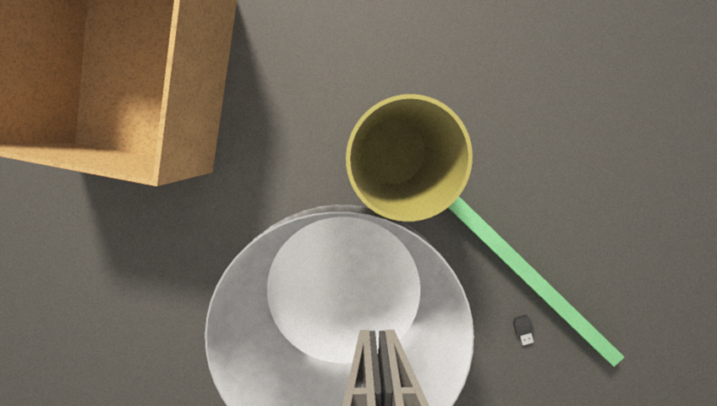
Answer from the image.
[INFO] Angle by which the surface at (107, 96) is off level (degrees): 0°
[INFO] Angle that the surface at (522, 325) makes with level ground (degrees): 3°
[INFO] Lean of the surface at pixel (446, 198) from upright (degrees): 2°
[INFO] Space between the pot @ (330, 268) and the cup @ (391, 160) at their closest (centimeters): 0.5 cm
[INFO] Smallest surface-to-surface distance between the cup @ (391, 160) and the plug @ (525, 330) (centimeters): 18.7 cm
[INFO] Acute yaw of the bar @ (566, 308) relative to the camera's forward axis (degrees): 45°
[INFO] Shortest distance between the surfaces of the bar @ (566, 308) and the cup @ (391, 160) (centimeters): 3.6 cm
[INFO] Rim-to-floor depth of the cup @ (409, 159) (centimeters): 13.1 cm
